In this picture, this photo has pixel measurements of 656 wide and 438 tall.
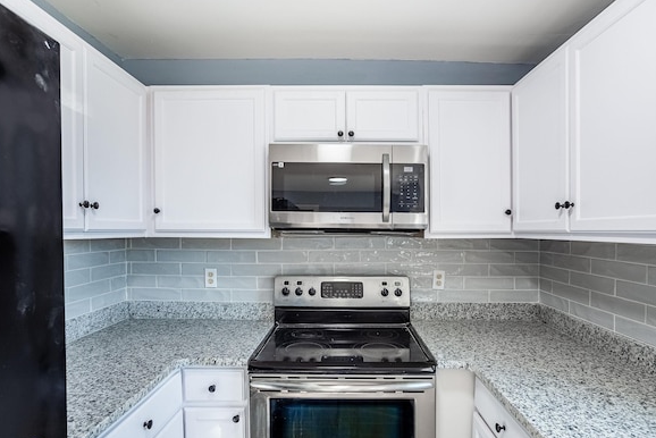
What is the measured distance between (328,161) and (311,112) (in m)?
0.28

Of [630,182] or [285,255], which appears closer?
[630,182]

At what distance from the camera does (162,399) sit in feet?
4.39

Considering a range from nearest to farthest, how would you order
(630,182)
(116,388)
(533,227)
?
1. (630,182)
2. (116,388)
3. (533,227)

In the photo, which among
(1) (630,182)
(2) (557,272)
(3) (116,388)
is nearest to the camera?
(1) (630,182)

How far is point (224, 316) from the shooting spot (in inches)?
80.4

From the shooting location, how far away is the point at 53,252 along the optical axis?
1.92ft

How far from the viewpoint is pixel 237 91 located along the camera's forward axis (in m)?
1.75

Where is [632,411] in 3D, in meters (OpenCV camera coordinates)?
(0.88, 0.56, 0.98)

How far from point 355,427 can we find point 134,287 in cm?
149

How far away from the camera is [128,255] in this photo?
6.88 feet

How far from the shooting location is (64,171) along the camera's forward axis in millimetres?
1233

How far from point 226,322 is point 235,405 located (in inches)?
22.1

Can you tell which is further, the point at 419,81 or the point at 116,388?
the point at 419,81

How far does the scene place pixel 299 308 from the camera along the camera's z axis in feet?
6.44

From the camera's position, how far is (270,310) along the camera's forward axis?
6.68 ft

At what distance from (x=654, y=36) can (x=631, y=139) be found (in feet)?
0.89

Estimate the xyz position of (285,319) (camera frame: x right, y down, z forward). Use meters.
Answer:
(-0.24, 0.57, 1.97)

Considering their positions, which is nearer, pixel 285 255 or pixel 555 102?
pixel 555 102

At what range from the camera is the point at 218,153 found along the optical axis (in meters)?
1.76

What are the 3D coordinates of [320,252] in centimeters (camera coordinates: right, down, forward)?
(-4, 20, 204)

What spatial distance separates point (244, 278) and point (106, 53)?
1.45 meters

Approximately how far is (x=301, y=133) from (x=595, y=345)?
166cm
